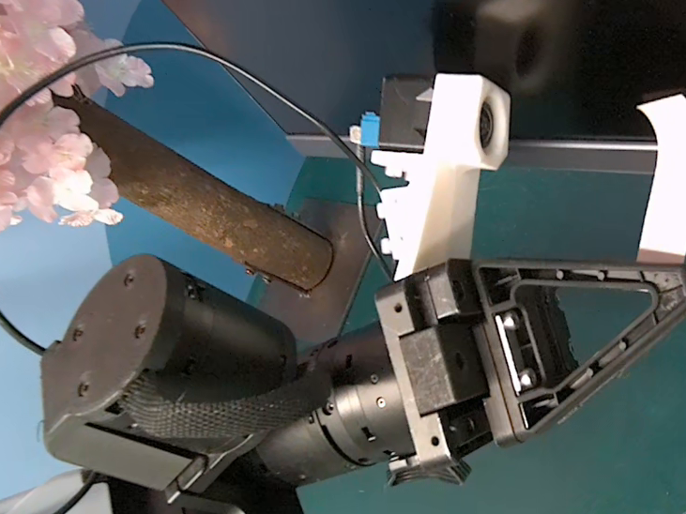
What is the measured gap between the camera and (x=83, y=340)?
10.50 inches

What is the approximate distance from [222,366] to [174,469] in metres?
0.044

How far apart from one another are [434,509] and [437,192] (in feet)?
1.040

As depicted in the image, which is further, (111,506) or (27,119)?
(27,119)

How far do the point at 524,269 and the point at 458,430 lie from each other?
6.2 centimetres

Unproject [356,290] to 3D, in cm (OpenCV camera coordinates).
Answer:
(1.8, 3.1, 65.6)

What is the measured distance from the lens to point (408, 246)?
0.260m

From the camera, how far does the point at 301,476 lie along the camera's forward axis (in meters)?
0.283

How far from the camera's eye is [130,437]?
0.848ft

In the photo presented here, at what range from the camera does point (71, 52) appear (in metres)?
0.489

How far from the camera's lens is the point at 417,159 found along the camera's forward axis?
0.873ft

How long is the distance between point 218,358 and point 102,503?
0.075m

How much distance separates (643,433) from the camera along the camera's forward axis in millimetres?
385

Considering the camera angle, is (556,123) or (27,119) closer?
(556,123)

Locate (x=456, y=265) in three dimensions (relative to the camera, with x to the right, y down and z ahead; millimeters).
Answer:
(41, 3, 226)

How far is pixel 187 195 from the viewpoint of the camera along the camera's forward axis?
0.588 metres

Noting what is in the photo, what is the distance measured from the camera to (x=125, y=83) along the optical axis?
0.532 m

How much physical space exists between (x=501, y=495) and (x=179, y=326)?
30.1cm

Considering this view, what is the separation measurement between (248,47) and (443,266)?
0.197 metres

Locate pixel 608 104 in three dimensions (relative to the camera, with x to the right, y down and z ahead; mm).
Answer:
(104, -57, 239)
